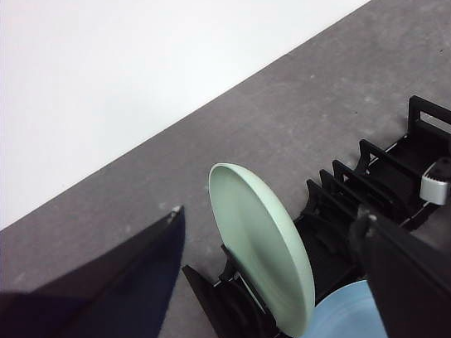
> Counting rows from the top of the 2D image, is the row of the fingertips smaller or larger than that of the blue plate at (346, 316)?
smaller
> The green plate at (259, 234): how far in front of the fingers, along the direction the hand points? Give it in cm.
roughly 26.6 centimeters
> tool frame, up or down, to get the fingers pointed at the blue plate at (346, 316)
down
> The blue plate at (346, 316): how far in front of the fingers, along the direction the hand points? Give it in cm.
roughly 23.2 centimeters
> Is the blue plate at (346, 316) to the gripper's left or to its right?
right
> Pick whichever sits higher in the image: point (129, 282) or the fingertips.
the fingertips
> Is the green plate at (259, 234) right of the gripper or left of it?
left
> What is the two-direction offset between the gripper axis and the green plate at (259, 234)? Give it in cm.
left by 1.3 centimeters, then down by 18.6 centimeters
